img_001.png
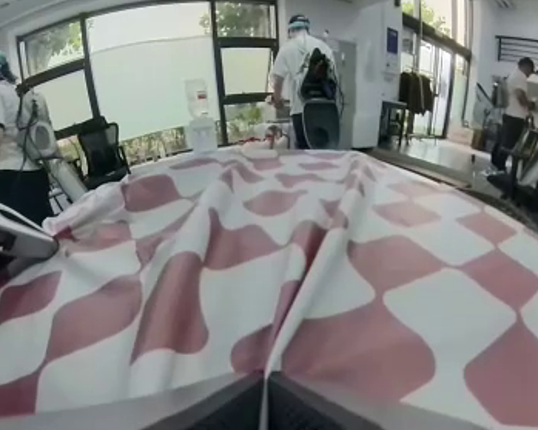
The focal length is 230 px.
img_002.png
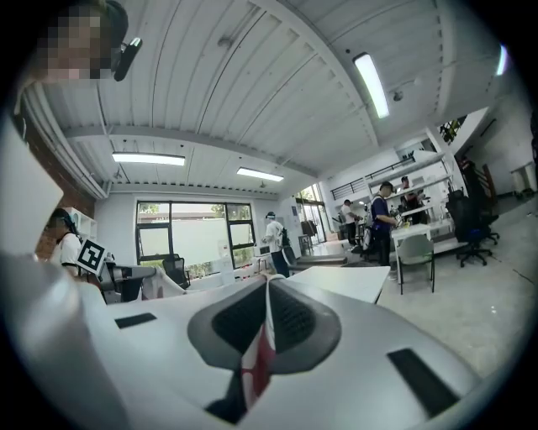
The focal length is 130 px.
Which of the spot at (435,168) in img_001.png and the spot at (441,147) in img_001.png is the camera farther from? The spot at (441,147) in img_001.png is deeper.
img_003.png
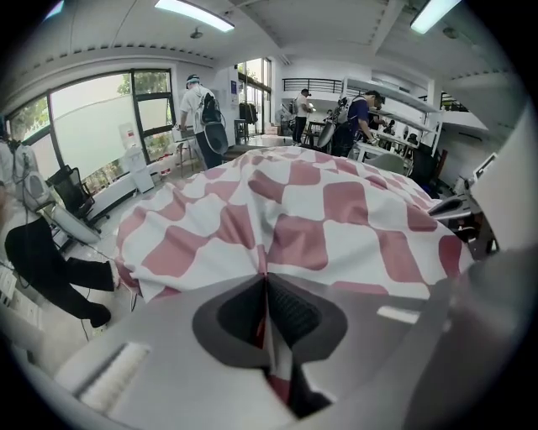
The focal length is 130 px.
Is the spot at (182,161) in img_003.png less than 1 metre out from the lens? No
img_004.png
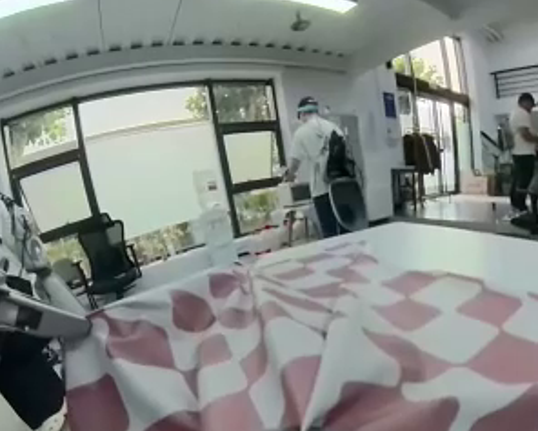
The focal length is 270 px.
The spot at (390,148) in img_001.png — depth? The camera is 3.76 metres from the spot at (390,148) in img_001.png.
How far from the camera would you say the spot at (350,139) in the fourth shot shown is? I'd estimate 3.92 metres.
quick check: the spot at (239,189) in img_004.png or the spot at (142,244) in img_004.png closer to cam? The spot at (142,244) in img_004.png is closest.
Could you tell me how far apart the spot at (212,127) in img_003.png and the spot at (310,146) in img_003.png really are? ~1.86 metres
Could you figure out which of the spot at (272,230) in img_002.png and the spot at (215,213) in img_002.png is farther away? I'd go with the spot at (215,213) in img_002.png.
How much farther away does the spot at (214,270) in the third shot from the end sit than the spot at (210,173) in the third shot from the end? Depth difference is 0.49 metres.
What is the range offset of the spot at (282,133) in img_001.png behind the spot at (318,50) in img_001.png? 1.43 metres.
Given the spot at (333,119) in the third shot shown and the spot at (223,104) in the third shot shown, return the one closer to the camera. The spot at (333,119) in the third shot shown is the nearer one.
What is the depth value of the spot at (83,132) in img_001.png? Roughly 2.38 metres from the viewpoint.
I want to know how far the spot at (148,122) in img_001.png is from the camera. It's roughly 3.02 metres from the lens.
